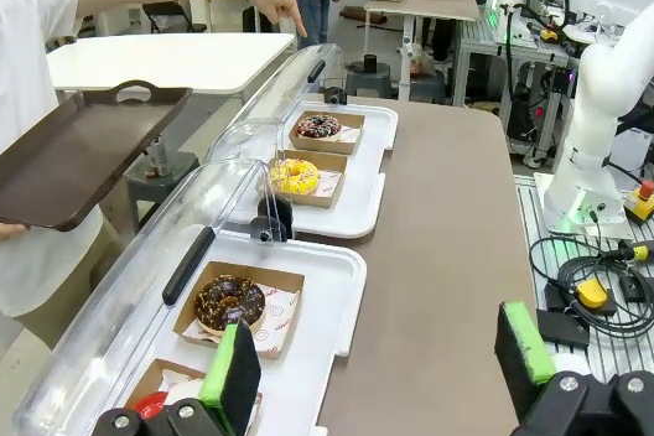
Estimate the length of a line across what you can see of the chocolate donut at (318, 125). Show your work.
Physical span ~ 9.2 cm
Opposite edges: (297, 126), (341, 126)
Span in the image = 341 - 297 = 44 px
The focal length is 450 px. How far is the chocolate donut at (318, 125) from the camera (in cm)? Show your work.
Distance = focal length * physical span / span in the image = 450 * 9.2 / 44 = 94.1 cm
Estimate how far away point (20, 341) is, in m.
1.469
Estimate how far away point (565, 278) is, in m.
0.806
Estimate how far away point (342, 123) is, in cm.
100.3
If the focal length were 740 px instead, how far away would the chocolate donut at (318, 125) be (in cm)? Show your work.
Distance = focal length * physical span / span in the image = 740 * 9.2 / 44 = 154.7 cm
